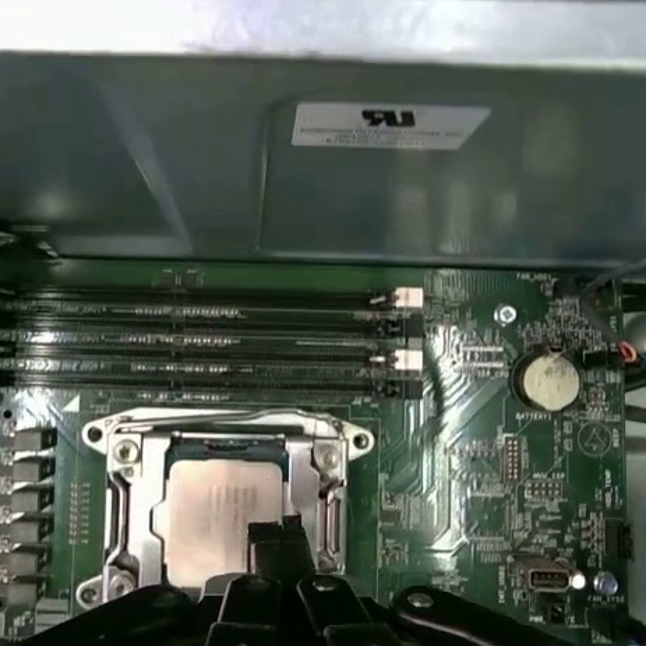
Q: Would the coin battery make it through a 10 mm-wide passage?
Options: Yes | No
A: No
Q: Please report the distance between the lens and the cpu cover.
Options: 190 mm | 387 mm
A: 190 mm
